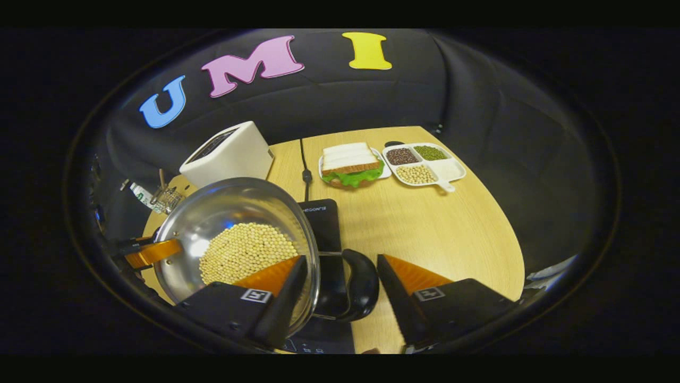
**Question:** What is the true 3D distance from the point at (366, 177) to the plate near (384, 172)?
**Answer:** Somewhere around 0.044m.

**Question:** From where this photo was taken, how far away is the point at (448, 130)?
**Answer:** The depth is 0.507m.

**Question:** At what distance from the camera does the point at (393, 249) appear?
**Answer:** 0.198m or so.

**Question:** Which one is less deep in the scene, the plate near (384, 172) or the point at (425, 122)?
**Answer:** Looks like the plate near (384, 172).

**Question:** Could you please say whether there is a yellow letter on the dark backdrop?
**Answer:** Yes, there is.

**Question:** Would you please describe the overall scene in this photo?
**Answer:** A fisheye view shows a light wooden table against a dark backdrop, with the jaws of a gripper at the bottom. On the table are a metal pan holding pale round beans, a sandwich-like item with a green leaf, a divided white dish of beans or grains, and a white box-shaped object. Colorful letters hang on the backdrop above.

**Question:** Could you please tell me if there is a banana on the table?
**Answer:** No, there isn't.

